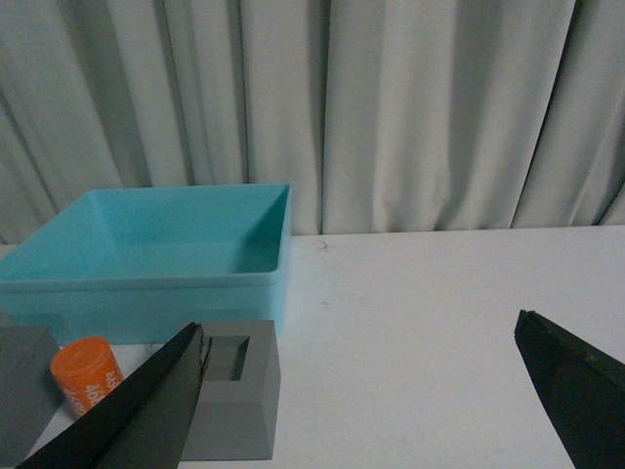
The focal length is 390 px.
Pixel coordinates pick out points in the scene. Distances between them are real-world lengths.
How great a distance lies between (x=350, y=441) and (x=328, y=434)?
0.066ft

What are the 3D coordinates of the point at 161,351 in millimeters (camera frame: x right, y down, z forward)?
(-33, 25, 86)

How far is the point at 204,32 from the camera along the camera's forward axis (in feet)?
1.532

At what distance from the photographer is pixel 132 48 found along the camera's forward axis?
0.475 meters

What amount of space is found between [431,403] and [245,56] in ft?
1.481

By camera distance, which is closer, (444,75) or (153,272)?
(444,75)

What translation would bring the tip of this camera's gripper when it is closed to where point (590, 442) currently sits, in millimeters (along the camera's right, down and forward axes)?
(48, 19, -22)

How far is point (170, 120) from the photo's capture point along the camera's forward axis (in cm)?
54.3

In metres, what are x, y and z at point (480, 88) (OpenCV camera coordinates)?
(0.226, -0.203, 0.520)

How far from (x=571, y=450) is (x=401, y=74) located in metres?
0.505

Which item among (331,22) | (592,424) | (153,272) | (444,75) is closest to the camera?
(592,424)

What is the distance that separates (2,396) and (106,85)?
406 millimetres

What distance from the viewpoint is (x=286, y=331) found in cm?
46.0

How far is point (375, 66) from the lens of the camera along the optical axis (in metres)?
0.493

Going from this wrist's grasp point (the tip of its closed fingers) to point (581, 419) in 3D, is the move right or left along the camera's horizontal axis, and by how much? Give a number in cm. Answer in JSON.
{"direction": "right", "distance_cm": 4.8}

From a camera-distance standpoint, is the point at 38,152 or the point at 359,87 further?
the point at 38,152

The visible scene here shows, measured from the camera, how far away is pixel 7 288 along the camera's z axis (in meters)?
0.392

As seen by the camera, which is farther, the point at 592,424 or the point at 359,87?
the point at 359,87

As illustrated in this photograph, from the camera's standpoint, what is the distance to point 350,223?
63.8 centimetres

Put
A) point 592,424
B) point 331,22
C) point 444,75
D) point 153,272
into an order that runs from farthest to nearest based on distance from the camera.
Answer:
point 153,272
point 444,75
point 331,22
point 592,424

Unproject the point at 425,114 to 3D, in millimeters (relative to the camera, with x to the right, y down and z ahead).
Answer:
(158, -175, 545)

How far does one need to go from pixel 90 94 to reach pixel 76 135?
6.3 cm

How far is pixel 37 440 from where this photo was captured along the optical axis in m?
0.351

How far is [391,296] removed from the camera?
0.512 metres

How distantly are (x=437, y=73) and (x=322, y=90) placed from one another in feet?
0.504

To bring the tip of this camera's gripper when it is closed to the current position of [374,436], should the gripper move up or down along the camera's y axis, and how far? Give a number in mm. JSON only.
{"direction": "down", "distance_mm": 155}

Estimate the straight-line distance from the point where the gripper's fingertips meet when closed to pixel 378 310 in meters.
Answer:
0.402
